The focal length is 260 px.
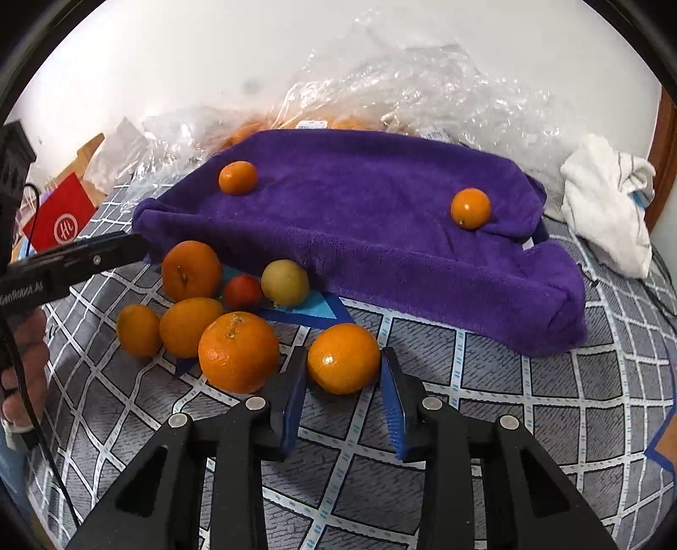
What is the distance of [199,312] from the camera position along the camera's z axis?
126 millimetres

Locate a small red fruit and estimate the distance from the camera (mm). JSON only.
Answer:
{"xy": [243, 292], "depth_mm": 142}

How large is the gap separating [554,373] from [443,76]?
384 millimetres

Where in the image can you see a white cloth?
[609, 203]

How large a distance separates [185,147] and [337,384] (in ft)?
1.313

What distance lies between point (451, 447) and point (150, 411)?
14.8 centimetres

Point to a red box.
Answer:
(59, 220)

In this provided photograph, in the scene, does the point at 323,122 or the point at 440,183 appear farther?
the point at 323,122

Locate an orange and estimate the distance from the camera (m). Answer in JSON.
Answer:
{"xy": [344, 372], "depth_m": 0.104}

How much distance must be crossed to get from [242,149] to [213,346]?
269mm

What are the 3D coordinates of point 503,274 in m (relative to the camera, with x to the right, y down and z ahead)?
(0.080, -0.006, 0.114)

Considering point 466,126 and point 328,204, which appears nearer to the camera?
point 328,204

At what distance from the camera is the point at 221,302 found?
0.147m

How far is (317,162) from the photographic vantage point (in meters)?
0.281

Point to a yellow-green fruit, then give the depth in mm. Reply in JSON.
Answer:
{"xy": [286, 282], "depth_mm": 140}

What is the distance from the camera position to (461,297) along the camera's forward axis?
4.94 inches

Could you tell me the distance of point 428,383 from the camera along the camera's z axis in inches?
4.64

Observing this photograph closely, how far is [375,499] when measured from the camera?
0.082m

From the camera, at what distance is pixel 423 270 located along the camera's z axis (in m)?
0.126

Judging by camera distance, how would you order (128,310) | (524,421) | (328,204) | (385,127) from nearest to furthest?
(524,421)
(128,310)
(328,204)
(385,127)

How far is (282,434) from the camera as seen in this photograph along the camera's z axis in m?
0.068

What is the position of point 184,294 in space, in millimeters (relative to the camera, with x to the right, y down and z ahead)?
(-95, 4, 136)
